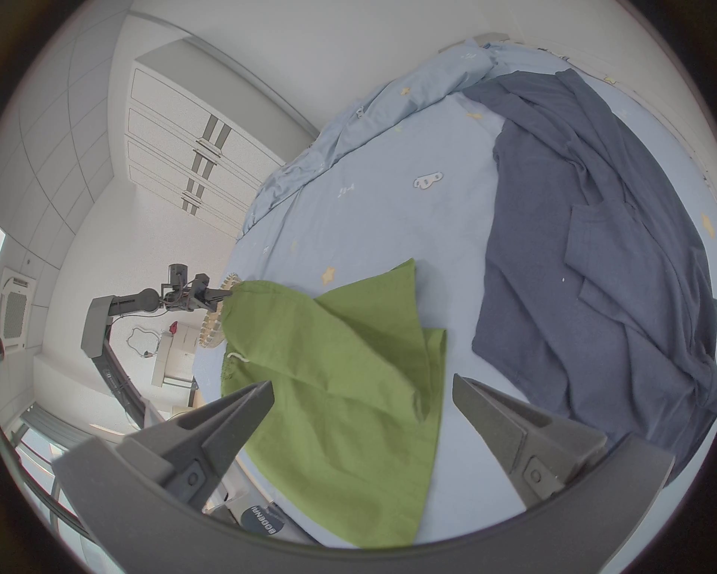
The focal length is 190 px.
From the viewpoint of this photo, the point at 480,361 is 0.15 meters away.
By my estimate, the point at 507,288 is 0.15 meters from the camera.
From where the picture was taken, the point at 495,295 is about 0.16 meters away.
